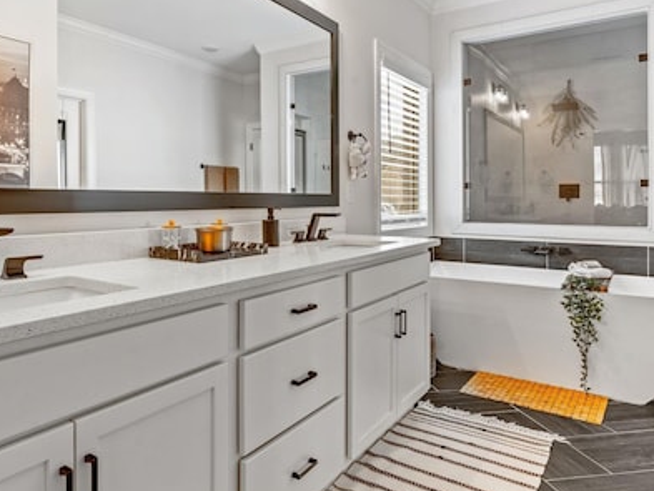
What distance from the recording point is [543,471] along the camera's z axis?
2.39 metres

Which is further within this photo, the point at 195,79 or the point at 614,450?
the point at 614,450

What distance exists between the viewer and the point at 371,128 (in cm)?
332

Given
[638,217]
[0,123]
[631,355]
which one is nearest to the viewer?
[0,123]

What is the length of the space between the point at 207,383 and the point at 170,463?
0.63 feet

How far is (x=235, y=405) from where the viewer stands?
1.45 metres

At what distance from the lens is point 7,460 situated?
0.89m

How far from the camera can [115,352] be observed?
3.54 ft

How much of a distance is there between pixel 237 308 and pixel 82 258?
1.87 ft

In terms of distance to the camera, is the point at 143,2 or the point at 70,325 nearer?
the point at 70,325

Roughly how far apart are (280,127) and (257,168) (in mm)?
261

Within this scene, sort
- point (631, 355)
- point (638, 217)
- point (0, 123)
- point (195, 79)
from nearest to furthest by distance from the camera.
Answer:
point (0, 123) < point (195, 79) < point (631, 355) < point (638, 217)

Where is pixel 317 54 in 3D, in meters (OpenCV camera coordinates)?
(-0.06, -1.02, 2.73)

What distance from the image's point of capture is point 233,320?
1.43 meters

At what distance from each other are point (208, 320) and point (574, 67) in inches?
149

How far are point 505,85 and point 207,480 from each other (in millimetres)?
3858

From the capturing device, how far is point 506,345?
349cm

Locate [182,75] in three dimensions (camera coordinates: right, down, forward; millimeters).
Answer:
(-566, -663, 1966)

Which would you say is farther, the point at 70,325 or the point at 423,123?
the point at 423,123

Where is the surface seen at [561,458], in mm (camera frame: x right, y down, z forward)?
(1022, 928, 2512)

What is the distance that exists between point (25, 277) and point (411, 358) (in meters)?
1.81

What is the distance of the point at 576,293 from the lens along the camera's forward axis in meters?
3.23

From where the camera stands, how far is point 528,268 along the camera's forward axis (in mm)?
4098
